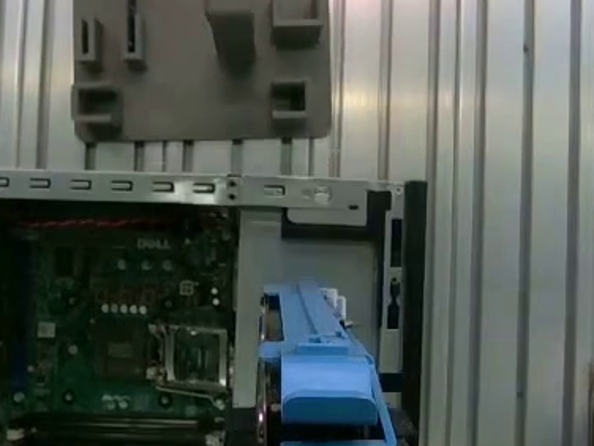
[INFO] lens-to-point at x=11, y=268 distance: 18 inches.
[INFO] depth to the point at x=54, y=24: 20 inches.
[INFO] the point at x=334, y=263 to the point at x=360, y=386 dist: 9 inches.
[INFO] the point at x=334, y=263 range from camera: 14 inches.
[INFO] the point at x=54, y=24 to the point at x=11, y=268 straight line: 8 inches.
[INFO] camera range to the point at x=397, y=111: 20 inches.
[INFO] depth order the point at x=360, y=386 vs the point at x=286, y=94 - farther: The point at x=286, y=94.
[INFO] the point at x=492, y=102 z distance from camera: 21 inches.
